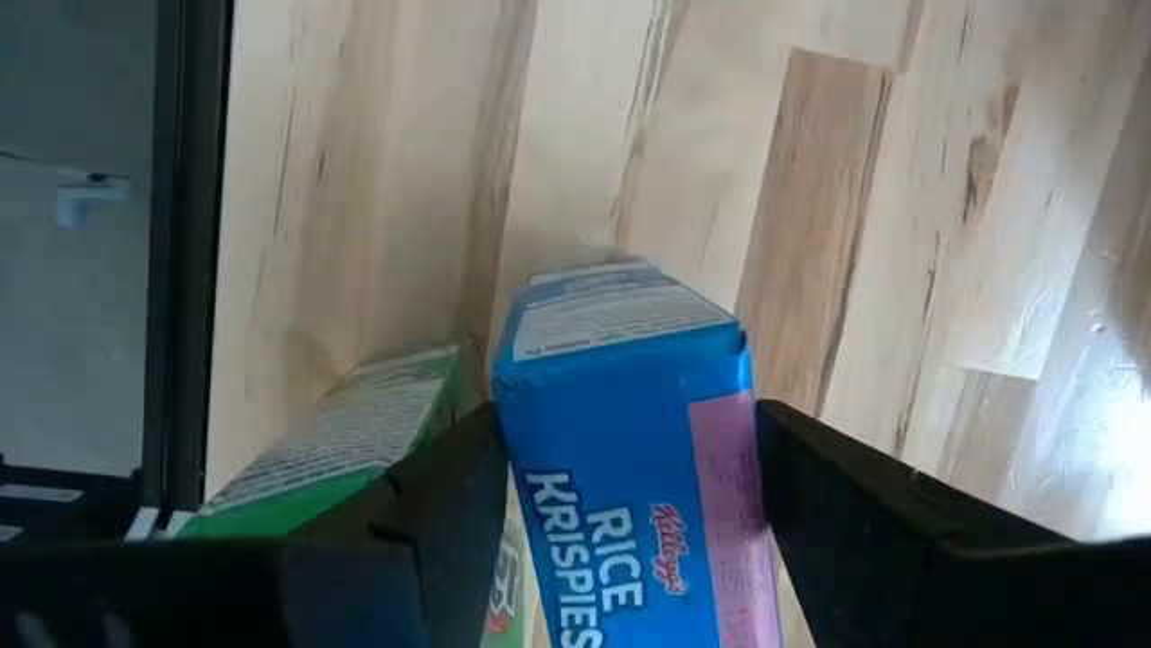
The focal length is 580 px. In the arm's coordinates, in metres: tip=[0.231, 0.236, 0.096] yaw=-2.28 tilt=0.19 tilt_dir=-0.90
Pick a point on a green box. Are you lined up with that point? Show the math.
Green box: at (342, 449)
Where the gripper would land: (644, 422)
Error right in the image ≈ -0.058 m
Error up in the image ≈ -0.006 m
Image right, in the arm's axes = (cos(yaw), sin(yaw)) = (cos(-2.28), sin(-2.28)) = (-0.651, -0.759)
Image up, in the arm's axes = (-sin(yaw), cos(yaw)) = (0.759, -0.651)
Move = error right × image right + error up × image up = -0.058 × (-0.651, -0.759) + (-0.006) × (0.759, -0.651) = (0.033, 0.048) m
Target = tip + move = (0.231, 0.236) + (0.033, 0.048) = (0.264, 0.284) m
Length of the move = √(0.033² + 0.048²) = 0.058 m
Lined up (within 0.02 m)? 0.058 ≥ 0.02, so no
